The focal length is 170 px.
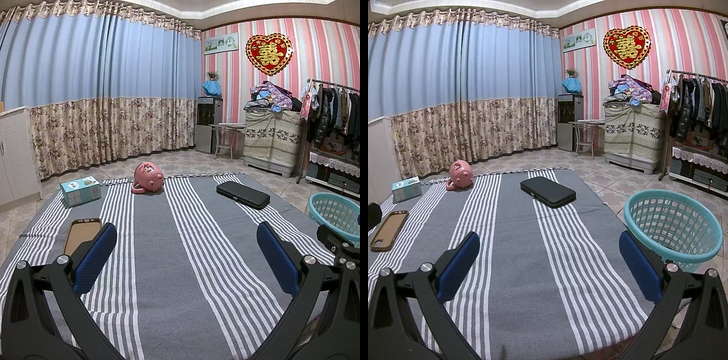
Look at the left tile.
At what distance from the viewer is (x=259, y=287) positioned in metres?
0.193

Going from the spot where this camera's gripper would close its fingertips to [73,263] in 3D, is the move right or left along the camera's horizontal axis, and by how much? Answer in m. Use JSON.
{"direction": "left", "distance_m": 0.054}

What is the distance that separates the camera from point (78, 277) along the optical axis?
55 millimetres

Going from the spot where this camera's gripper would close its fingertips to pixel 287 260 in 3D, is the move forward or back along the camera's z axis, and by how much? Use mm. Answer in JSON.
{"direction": "back", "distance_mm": 68}

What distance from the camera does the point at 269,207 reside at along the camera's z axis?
16.23 inches

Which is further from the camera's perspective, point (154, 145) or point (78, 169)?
point (154, 145)

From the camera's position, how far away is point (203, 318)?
156 millimetres

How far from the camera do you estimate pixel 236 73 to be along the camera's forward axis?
2464 millimetres

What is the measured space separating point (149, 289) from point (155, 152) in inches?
114.68

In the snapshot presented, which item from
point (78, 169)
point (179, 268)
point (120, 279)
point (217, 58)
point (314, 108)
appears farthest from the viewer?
point (217, 58)

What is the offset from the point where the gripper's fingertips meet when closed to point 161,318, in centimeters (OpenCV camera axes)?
(-2.9, 13.7, 2.6)

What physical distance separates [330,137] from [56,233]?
9.044 ft

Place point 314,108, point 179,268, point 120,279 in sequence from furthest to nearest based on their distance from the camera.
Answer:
1. point 314,108
2. point 179,268
3. point 120,279

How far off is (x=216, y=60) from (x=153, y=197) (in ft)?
10.782

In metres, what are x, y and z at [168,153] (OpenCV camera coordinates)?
(-0.195, -0.478, 3.009)

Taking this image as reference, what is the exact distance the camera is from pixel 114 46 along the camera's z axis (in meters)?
1.763

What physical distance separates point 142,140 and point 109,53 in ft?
4.986

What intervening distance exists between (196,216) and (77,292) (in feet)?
1.161

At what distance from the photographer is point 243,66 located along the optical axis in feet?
7.632

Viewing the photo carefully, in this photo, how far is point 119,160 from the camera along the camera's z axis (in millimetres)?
2585

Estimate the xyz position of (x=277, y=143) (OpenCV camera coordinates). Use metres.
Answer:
(1.260, -0.467, 1.924)

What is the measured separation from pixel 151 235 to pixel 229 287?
7.00 inches

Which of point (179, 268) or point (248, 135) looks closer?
point (179, 268)

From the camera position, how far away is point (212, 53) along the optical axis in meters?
2.635

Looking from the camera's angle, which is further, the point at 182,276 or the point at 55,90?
the point at 55,90

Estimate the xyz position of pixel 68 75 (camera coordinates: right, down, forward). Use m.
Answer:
(-1.459, -1.339, 1.545)

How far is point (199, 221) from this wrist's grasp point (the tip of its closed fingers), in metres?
0.251
